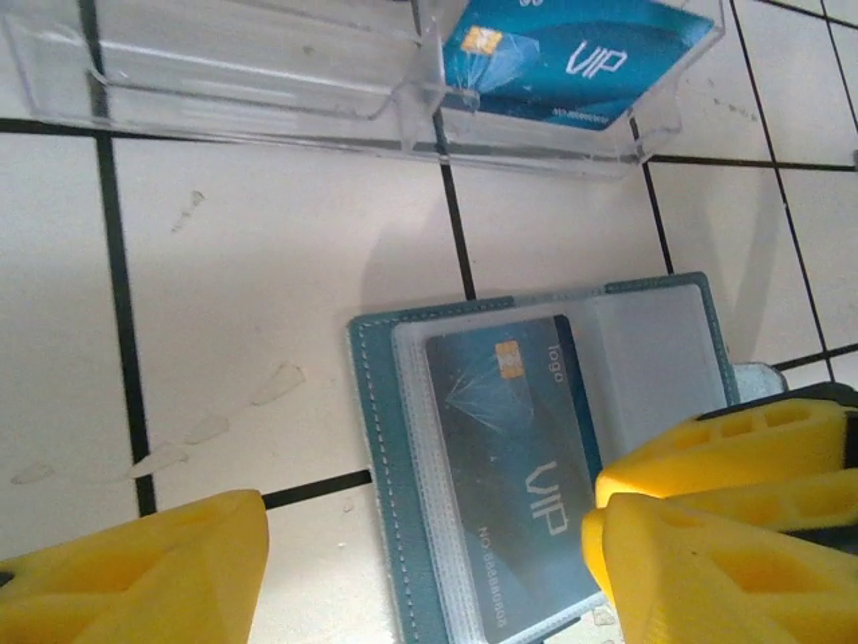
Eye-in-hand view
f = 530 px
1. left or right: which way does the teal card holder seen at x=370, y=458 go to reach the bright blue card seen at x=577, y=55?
right
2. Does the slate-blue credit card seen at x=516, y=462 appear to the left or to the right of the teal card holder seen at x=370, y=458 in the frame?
right
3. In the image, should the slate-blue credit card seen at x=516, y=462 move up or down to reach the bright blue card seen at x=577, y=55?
up
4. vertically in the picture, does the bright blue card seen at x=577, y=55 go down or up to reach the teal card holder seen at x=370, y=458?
down
